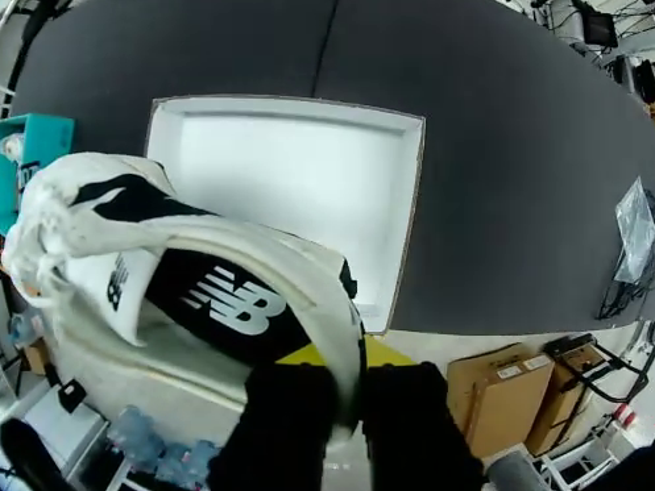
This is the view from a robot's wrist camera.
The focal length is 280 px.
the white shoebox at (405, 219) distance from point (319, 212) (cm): 14.7
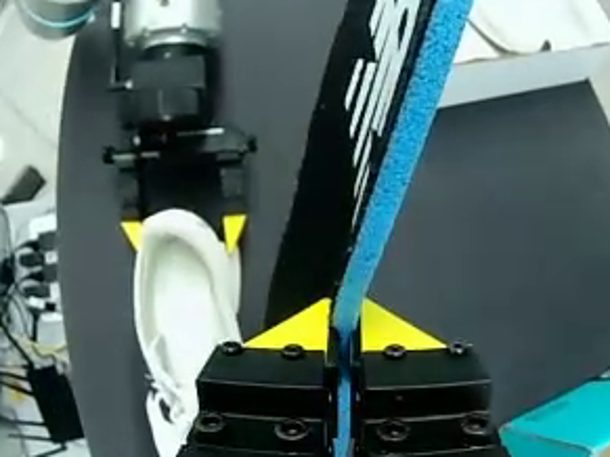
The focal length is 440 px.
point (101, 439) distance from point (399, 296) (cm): 34.0
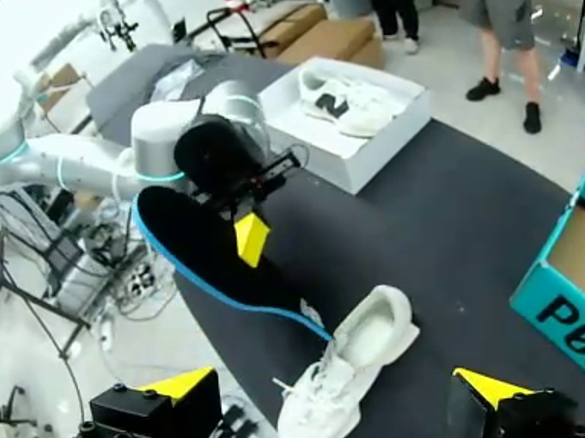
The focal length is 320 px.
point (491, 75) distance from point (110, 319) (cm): 287.6
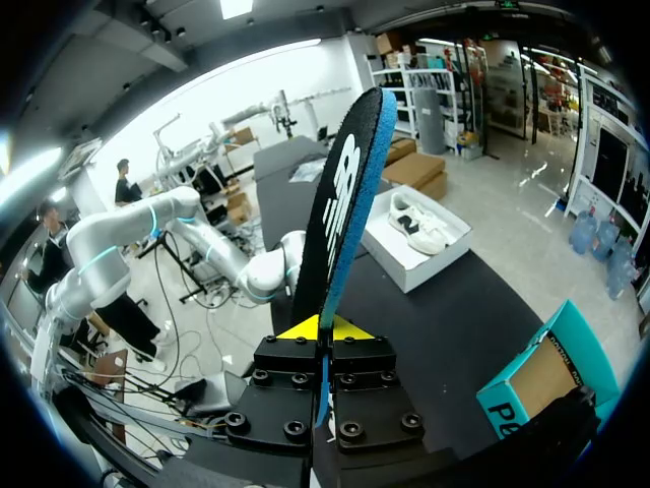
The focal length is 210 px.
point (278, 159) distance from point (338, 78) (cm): 352.0
